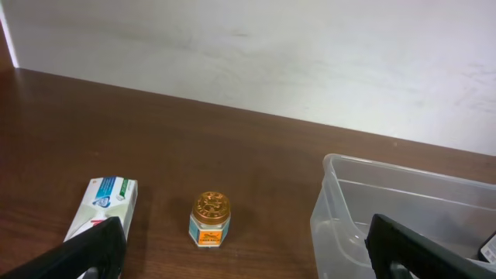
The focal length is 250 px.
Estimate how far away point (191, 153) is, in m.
0.425
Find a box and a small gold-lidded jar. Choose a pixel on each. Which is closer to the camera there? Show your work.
Box: pixel (442, 204), depth ≈ 31.6 cm
Small gold-lidded jar: pixel (211, 212), depth ≈ 25.5 cm
Depths: 25.5 < 31.6
Closer to the camera: small gold-lidded jar
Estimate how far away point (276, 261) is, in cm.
27.6
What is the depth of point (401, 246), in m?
0.075
